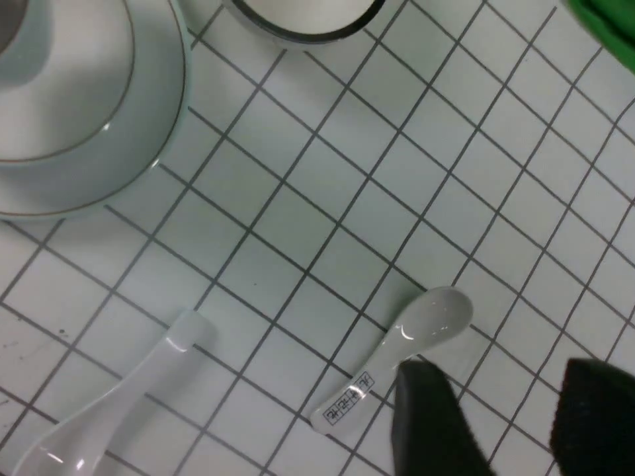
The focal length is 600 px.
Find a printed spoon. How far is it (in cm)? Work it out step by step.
Location: (398, 351)
Edge pixels: (313, 427), (463, 293)
Size in pixels = √((463 − 313)² + (427 − 293)²) = 201 px
True size ≈ 13.2 cm
Distance = focal length × true size ÷ size in pixels = 600 × 13.2 ÷ 201 = 39.4 cm
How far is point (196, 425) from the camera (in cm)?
37.4
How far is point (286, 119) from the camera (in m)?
0.397
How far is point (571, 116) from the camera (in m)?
0.464
